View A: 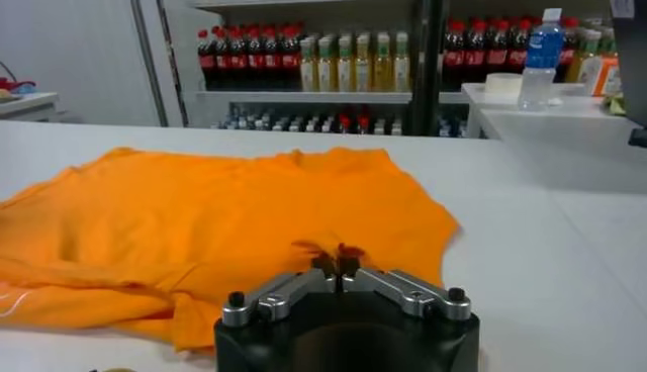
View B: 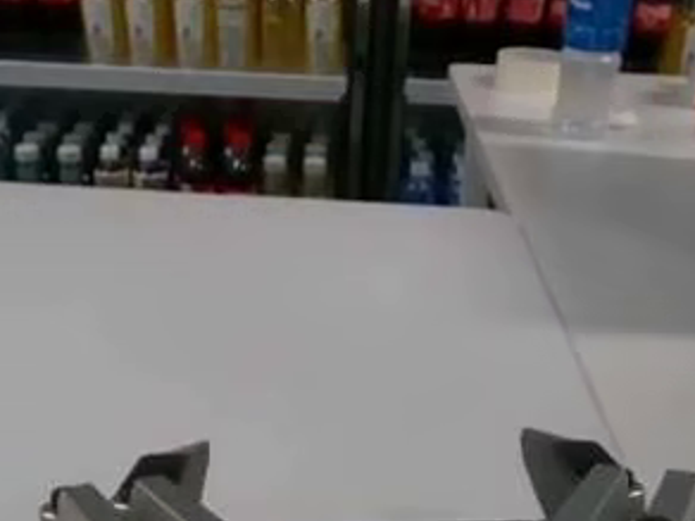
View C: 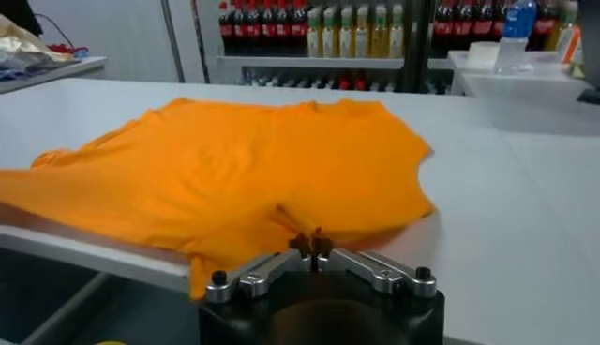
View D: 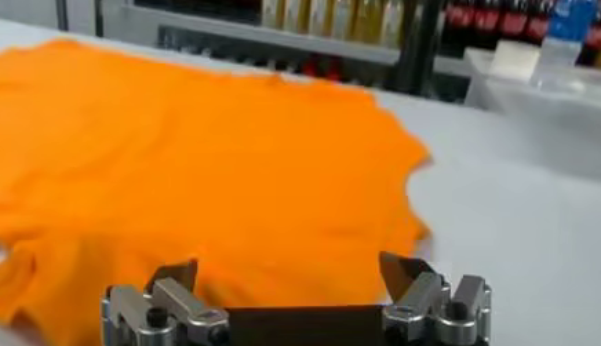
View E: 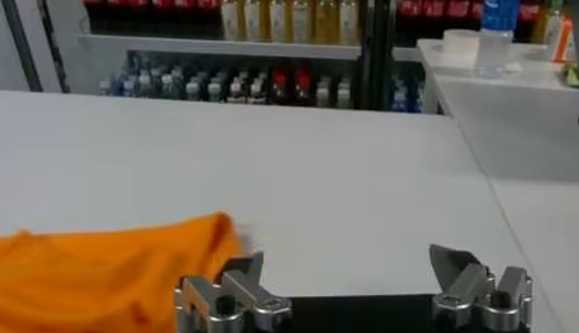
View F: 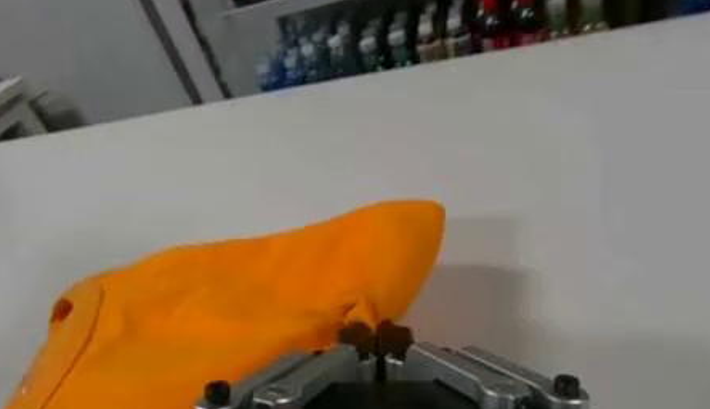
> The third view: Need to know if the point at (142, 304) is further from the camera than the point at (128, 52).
No.
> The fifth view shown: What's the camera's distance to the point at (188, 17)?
Its depth is about 52.0in.
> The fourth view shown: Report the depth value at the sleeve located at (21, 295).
It's roughly 8.8in from the lens.
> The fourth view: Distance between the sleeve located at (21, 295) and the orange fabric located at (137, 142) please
8.0in
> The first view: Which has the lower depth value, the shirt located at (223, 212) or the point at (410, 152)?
The shirt located at (223, 212), it seems.
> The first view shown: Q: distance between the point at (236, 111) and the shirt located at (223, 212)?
Estimated: 55.5in.
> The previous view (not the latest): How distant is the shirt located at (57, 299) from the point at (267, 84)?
Just about 46.3in.
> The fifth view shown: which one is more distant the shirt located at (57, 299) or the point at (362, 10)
The farther one is the point at (362, 10).
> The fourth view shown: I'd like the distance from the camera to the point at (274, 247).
11.7in from the camera.
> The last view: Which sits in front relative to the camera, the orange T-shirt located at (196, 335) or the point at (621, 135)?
the orange T-shirt located at (196, 335)
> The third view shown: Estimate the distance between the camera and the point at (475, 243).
I'd estimate 11.9in.
